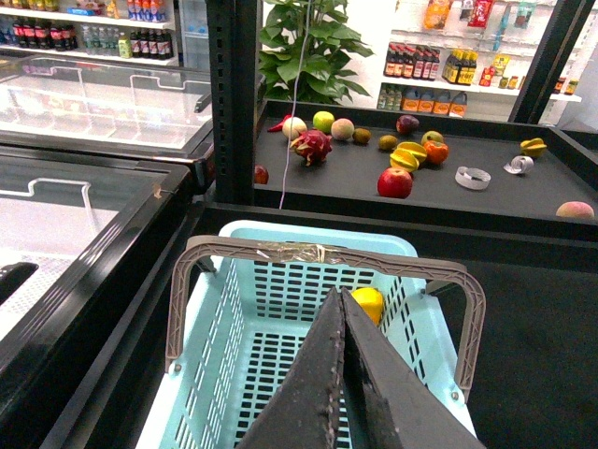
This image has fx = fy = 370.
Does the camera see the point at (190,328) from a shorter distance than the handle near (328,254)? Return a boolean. False
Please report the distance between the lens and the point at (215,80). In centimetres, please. 69.2 centimetres or so.
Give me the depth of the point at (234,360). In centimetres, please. The depth is 57.7 centimetres.
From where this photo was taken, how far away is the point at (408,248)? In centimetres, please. I'd estimate 55.8 centimetres.
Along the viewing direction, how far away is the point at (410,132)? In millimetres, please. About 1477 millimetres from the camera.
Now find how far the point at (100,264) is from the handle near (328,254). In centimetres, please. I'd say 36.8 centimetres.
